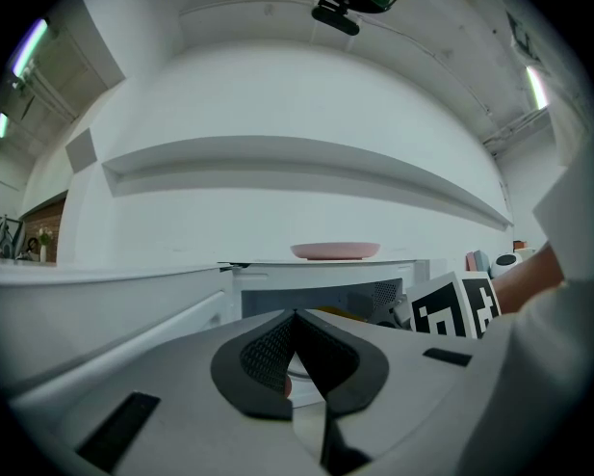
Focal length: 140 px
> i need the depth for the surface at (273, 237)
0.604m.
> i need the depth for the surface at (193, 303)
0.070m.
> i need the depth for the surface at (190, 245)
0.543m.
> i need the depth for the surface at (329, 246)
0.299m.
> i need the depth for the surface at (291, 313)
0.101m.
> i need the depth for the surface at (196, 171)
0.587m.
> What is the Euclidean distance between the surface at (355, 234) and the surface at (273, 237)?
0.382m.
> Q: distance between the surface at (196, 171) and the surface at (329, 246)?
0.712m.
